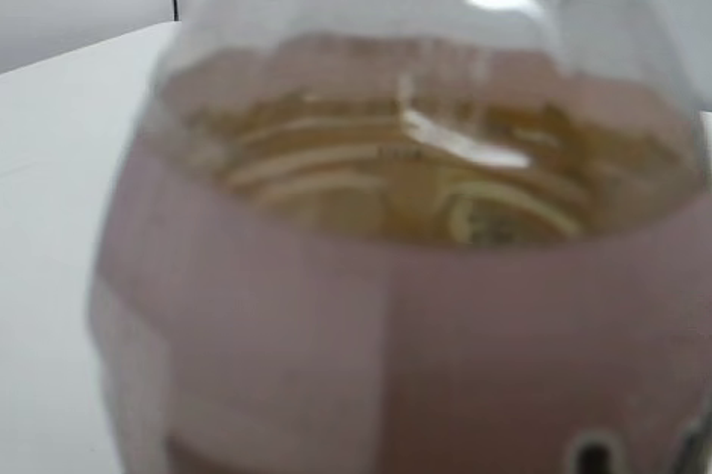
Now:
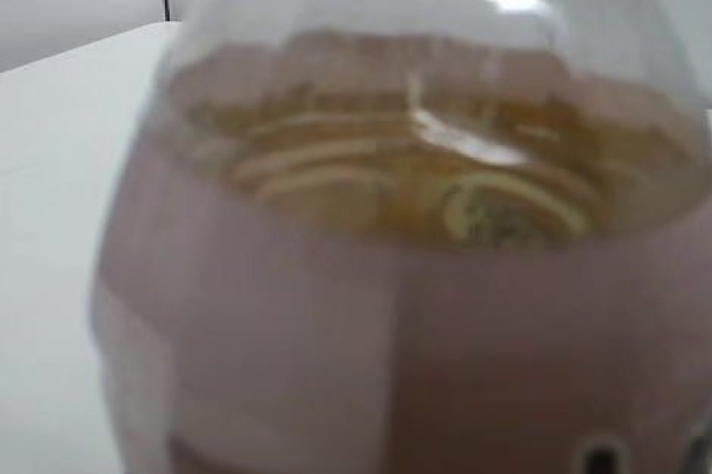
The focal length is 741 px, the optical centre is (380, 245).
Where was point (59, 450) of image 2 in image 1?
[60, 449]
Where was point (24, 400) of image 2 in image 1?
[26, 398]
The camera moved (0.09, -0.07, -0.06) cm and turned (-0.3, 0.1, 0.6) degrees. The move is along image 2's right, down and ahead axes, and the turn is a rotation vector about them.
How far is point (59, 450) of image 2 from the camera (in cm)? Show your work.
In image 1: (60, 449)
Lens distortion: small
Corrected for the turn = (60, 449) rotated by (0.3, -0.1, -0.6) degrees = (61, 448)
Shift in x = 61 − 59 = 2 px, too small to triangulate
Estimated depth ≈ 22.1 cm
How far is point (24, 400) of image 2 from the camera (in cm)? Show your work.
In image 1: (26, 398)
Lens distortion: small
Corrected for the turn = (26, 398) rotated by (0.3, -0.1, -0.6) degrees = (26, 398)
Shift in x = 26 − 24 = 2 px, too small to triangulate
Estimated depth ≈ 23.5 cm
